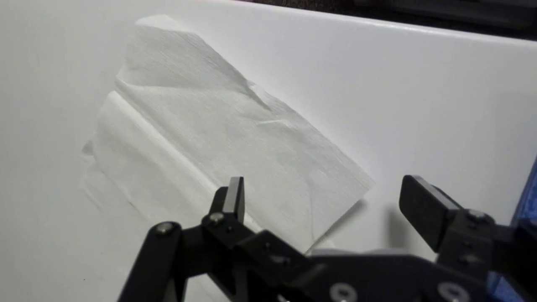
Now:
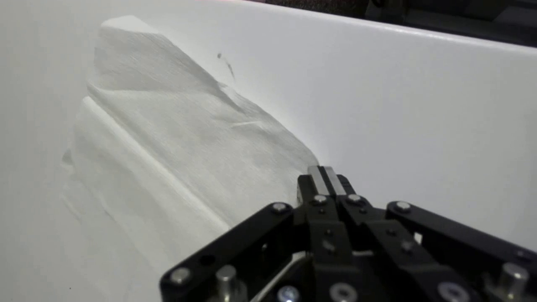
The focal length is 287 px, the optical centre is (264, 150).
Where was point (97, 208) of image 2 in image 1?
[117, 195]
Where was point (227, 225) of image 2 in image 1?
hidden
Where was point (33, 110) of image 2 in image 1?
[50, 109]
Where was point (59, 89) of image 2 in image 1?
[74, 88]
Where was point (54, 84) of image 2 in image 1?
[69, 84]
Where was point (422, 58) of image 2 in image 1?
[401, 48]
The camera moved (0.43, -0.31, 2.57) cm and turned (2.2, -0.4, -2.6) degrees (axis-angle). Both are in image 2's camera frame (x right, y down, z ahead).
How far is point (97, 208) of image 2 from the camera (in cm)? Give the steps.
Match in image 1: (117, 195)
Lens distortion: small
Corrected for the turn = (117, 195) rotated by (-2.2, 0.4, 2.6) degrees = (116, 199)
Shift in x = 116 - 97 = 19 px
Pixels from centre = 116 - 264 = -148 px
Depth = (focal length × move right - pixels from centre × move ahead) / shift = (287 × 0.43 - (-148) × 2.57) / 19 = (123.41 - (-380.36)) / 19 = 503.77 / 19 = 26.5 cm
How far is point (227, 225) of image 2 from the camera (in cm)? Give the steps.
Match in image 1: hidden, so can't triangulate
Estimated depth ≈ 20.9 cm
